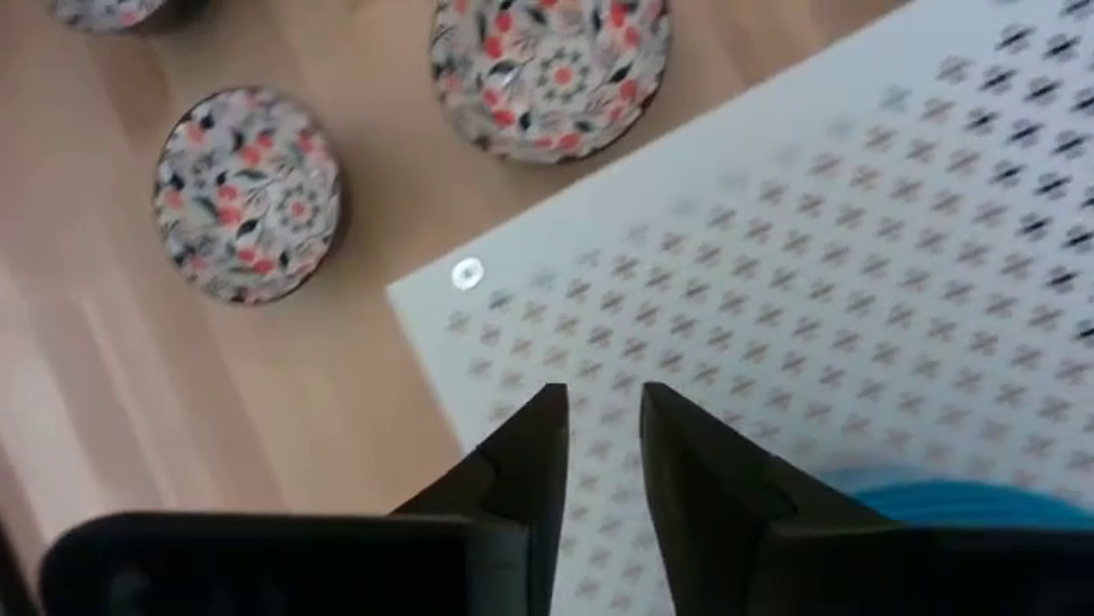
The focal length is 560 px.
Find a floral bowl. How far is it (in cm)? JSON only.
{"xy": [549, 65], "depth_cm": 31.9}
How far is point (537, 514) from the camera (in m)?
0.062
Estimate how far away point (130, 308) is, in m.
0.401
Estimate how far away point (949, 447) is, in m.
0.159
